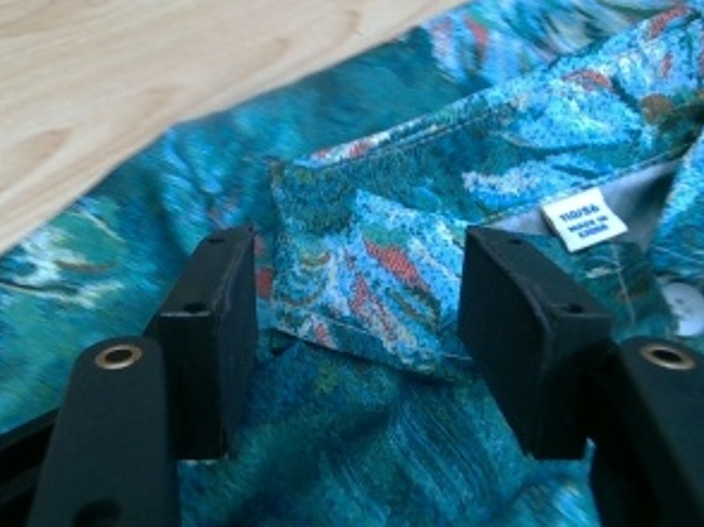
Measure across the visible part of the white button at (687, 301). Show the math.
True size ≈ 1.1 cm
Edges: (681, 284), (698, 334)
Apparent size = √((698 − 681)² + (334 − 284)²) = 53 px
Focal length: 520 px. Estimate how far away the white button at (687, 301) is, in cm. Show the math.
Distance = focal length × true size / apparent size = 520 × 1.1 / 53 = 10.8 cm
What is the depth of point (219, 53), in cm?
18.4
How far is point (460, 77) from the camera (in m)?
0.164
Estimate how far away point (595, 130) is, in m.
0.134
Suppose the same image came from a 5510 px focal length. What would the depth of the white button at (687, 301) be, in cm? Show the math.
Distance = focal length × true size / apparent size = 5510 × 1.1 / 53 = 114.4 cm
